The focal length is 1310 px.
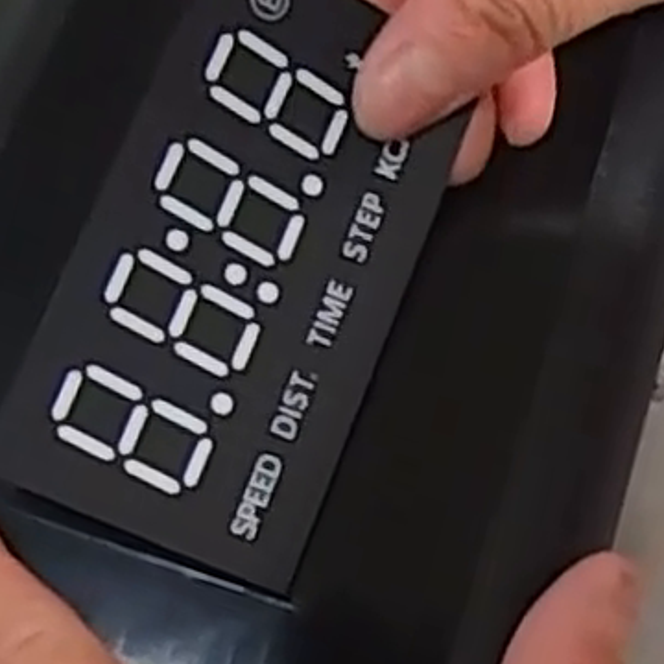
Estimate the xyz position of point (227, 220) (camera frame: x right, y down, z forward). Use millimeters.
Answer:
(-16, -17, 204)

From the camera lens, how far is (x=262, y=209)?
206 mm

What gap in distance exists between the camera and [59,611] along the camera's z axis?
0.584 ft

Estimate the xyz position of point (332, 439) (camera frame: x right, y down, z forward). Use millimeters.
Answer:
(0, 17, 204)

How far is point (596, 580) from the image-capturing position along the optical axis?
199 millimetres

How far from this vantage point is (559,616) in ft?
0.64

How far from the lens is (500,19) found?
0.20 metres

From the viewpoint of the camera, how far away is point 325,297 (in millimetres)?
207

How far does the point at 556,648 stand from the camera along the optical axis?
191mm

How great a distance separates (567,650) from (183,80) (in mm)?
103

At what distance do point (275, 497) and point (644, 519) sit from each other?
9.1 centimetres

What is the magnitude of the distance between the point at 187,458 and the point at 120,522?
0.01 metres

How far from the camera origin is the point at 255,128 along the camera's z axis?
20.6 centimetres

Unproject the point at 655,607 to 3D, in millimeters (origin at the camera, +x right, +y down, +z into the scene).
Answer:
(62, 53, 250)

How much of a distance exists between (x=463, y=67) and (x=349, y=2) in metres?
0.02

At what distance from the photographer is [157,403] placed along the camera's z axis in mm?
197

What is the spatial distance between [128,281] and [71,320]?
0.034 ft

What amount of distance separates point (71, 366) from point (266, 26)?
61mm
